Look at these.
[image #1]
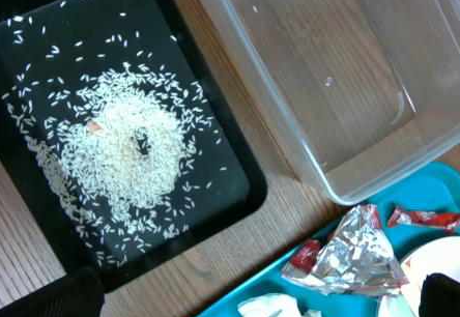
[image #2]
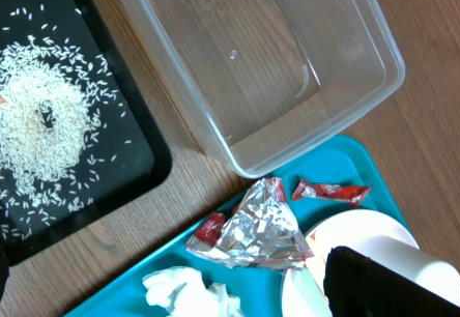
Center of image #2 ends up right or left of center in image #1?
right
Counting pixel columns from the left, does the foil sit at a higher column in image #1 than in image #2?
yes
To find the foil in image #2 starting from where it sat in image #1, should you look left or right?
left
